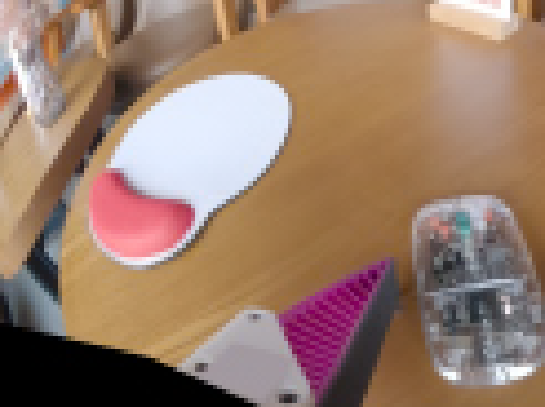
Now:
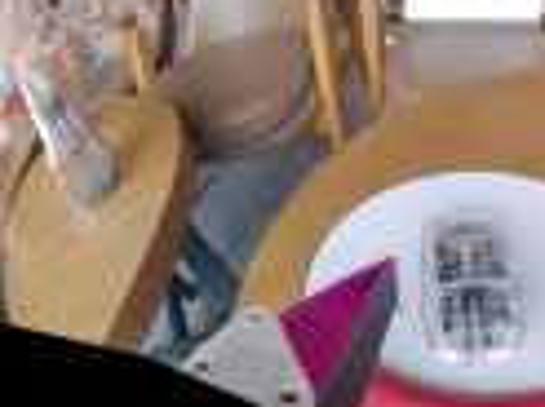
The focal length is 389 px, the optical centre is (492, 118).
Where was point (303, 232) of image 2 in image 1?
[135, 115]
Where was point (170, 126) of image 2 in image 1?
[100, 71]
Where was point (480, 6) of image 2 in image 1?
out of view
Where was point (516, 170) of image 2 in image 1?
[258, 72]
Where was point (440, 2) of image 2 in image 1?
out of view
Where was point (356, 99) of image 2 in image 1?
hidden
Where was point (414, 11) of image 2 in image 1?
out of view
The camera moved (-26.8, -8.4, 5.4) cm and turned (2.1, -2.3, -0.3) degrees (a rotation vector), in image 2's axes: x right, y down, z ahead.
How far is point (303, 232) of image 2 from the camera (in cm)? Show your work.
Same point in image 1: (135, 115)
Lens distortion: too large to triangulate
Depth by eye: about 27.2 cm
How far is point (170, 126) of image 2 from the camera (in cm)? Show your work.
Same point in image 1: (100, 71)
Lens distortion: too large to triangulate
Depth by eye: about 38.1 cm
